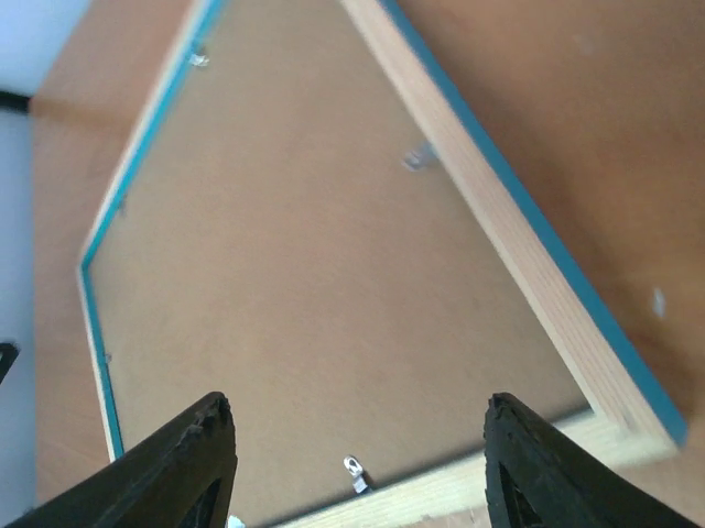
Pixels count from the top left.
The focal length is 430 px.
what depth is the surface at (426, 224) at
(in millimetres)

The camera is 185 mm from the surface at (426, 224).

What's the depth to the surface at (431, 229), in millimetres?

The depth is 184 mm.

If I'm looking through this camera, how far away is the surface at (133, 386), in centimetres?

Estimated at 41.1 cm.

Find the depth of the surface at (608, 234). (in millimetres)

The depth is 138 mm.

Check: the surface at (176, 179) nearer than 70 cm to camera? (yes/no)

yes

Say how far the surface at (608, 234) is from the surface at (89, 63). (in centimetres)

roughly 59.4 cm

